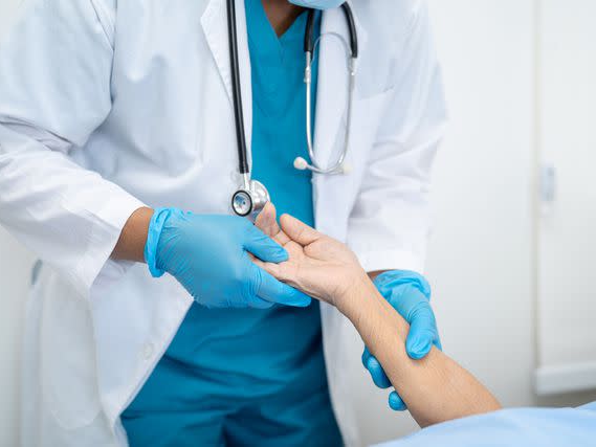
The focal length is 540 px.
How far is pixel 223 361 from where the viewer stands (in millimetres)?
1037

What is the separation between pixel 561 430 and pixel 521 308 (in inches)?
43.6

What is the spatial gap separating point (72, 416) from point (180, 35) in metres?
0.71

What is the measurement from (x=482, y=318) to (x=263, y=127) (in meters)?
1.00

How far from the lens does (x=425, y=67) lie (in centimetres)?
115

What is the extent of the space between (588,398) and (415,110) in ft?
4.17

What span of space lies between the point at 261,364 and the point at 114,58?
621 mm

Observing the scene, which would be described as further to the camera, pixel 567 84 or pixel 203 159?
pixel 567 84

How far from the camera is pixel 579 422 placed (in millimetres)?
647

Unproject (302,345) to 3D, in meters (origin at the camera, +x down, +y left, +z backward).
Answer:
(0.26, -0.01, -1.14)

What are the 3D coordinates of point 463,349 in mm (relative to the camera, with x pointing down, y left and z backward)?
(379, -499, -1619)

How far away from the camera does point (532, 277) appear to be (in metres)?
1.66

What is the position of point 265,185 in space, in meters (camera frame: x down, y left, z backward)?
(-0.07, 0.06, -1.00)

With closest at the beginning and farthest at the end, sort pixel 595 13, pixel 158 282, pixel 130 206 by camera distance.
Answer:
pixel 130 206, pixel 158 282, pixel 595 13

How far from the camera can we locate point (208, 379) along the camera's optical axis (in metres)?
1.05

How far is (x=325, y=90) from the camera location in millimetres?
1021

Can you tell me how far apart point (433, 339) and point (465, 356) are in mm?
788

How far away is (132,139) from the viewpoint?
36.7 inches

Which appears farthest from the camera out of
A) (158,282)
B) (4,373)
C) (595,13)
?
(595,13)

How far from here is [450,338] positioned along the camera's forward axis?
160cm

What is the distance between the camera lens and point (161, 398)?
1027 mm

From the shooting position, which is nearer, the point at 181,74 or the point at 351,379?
the point at 181,74

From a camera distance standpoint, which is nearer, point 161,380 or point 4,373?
point 161,380
